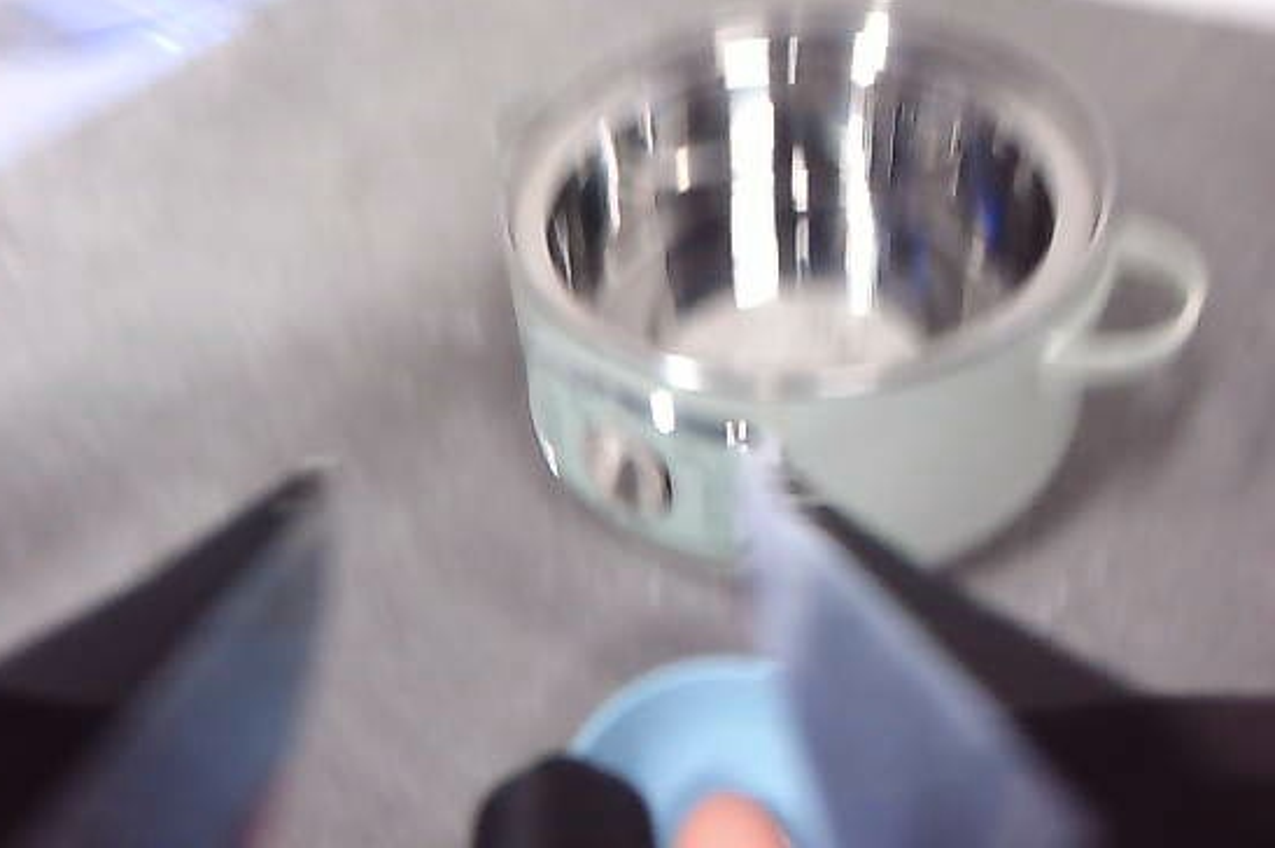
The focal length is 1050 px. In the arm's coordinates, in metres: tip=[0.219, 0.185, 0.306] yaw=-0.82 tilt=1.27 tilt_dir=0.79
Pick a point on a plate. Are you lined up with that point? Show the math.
Plate: at (658, 739)
Spot straight below the gripper: below the image
Offset right in the image: about 0.011 m
Offset up in the image: about 0.102 m
Image right, in the arm's axes = (cos(yaw), sin(yaw)) = (cos(-0.82), sin(-0.82)) = (0.682, -0.731)
Image up, in the arm's axes = (-sin(yaw), cos(yaw)) = (0.731, 0.682)
Move = offset right * image right + offset up * image up = 0.011 * (0.682, -0.731) + 0.102 * (0.731, 0.682) = (0.082, 0.062) m
Target = tip + move = (0.219, 0.185) + (0.082, 0.062) = (0.301, 0.247) m
Length of the move = sqrt(0.082^2 + 0.062^2) = 0.103 m
Lined up (within 0.02 m)? 0.103 >= 0.02, so no
